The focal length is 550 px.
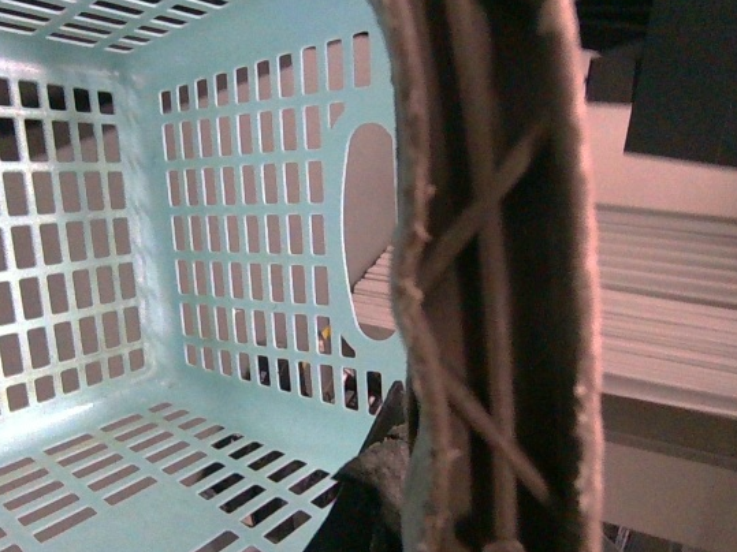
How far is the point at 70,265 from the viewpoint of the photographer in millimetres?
310

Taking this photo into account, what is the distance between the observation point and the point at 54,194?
30.2 cm

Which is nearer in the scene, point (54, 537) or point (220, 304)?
point (54, 537)

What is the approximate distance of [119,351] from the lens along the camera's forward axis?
1.097 ft

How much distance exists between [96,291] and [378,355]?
175mm

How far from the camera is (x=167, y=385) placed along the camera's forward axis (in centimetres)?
35.3

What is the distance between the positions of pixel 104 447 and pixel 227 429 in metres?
0.066

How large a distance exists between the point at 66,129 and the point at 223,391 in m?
0.170

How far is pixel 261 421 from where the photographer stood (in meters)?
0.315

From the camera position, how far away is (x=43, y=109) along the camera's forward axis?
280 mm

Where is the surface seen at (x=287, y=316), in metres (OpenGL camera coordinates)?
(-0.044, -0.022, -0.302)

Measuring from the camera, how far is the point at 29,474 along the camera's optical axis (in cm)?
27.5

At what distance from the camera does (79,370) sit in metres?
0.319

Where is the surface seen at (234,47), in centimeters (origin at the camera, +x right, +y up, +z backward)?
(-6.8, 11.6, -28.0)

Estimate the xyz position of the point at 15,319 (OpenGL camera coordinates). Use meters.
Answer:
(-0.188, -0.023, -0.292)

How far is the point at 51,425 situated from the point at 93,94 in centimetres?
18.5

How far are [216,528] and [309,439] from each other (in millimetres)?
70

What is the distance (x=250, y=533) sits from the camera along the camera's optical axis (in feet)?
0.780

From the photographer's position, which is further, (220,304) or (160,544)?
(220,304)

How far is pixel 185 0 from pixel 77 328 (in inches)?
7.38
